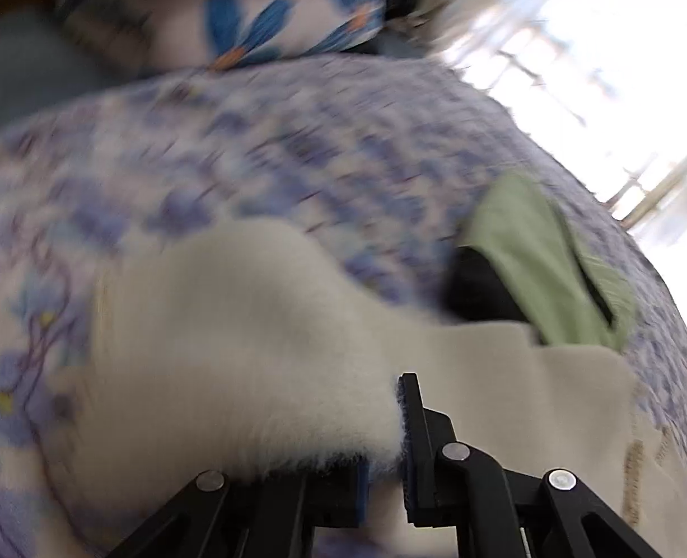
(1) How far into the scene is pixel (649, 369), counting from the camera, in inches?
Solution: 17.8 inches
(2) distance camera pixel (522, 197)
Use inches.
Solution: 16.2 inches
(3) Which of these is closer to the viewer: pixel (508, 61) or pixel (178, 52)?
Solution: pixel (178, 52)
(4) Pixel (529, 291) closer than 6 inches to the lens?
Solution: no
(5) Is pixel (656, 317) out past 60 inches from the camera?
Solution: no
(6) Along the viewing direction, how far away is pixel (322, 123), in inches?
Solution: 15.1 inches
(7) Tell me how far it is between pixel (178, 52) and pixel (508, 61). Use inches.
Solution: 45.7 inches
